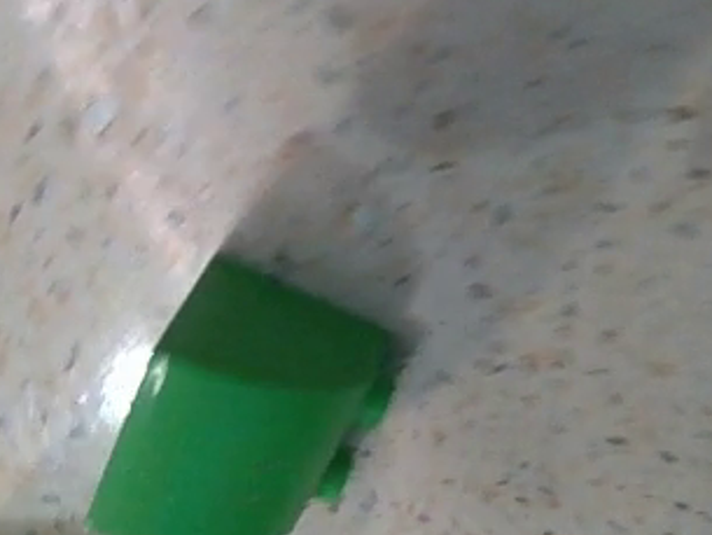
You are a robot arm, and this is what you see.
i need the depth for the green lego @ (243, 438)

around 12.2cm

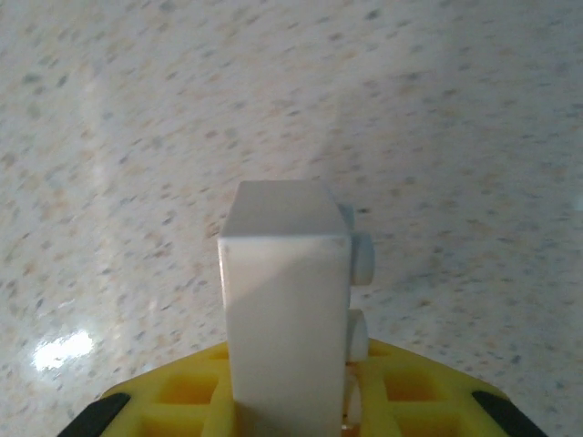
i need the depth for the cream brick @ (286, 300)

around 5.7cm

